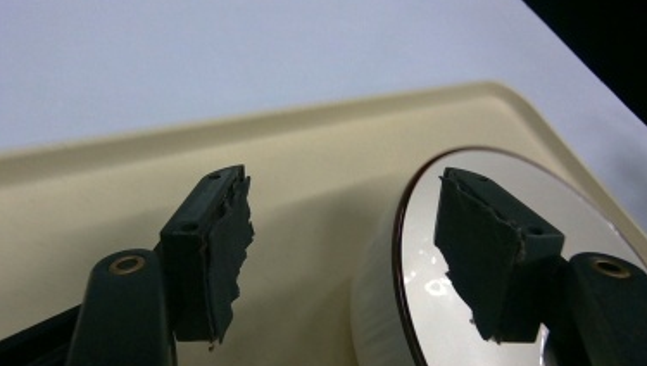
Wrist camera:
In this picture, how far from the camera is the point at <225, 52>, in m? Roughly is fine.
0.21
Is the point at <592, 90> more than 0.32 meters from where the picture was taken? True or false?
True.
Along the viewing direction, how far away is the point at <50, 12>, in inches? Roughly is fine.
7
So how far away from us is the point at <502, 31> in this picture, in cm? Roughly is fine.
40
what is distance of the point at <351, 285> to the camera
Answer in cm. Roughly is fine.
16
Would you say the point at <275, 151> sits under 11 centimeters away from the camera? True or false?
False.
